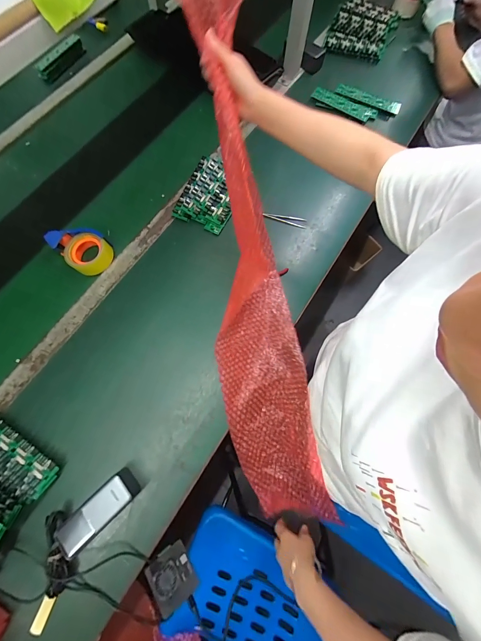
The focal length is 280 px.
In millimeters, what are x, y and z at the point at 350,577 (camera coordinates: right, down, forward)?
(308, 712, 926)

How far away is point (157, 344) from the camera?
739 millimetres

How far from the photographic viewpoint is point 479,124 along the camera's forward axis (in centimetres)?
83.9

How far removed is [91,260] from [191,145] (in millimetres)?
423

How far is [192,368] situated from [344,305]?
3.094ft

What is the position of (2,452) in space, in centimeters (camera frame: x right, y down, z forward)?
(-44.3, 23.5, 55.2)

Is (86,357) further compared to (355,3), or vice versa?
(355,3)

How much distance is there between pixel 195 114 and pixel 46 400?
30.31 inches

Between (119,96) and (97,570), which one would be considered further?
(119,96)

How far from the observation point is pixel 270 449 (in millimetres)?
648

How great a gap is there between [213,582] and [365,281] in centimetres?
122.5

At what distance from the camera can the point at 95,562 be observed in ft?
1.78

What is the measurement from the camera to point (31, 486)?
54.0cm

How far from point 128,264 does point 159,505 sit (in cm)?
50.6

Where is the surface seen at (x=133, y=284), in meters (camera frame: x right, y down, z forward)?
(-0.272, -0.099, 0.701)

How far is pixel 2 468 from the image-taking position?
1.788 feet

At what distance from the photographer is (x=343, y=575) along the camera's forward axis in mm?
930

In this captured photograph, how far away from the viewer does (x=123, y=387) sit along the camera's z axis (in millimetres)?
681

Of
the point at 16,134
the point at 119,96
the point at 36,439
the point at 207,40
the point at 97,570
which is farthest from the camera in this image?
the point at 119,96

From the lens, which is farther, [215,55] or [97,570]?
[97,570]

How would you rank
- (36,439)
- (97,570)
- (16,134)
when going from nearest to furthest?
(97,570) < (36,439) < (16,134)

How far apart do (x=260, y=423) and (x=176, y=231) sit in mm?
496

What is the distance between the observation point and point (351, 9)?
801mm
